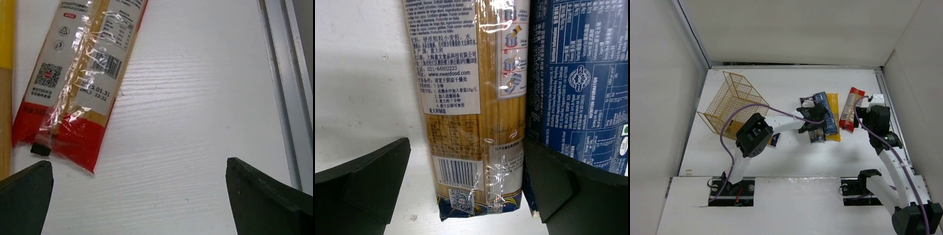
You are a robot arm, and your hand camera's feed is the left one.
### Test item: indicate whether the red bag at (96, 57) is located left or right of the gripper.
left

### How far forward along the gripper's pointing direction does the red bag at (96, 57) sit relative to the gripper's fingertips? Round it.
approximately 6 in

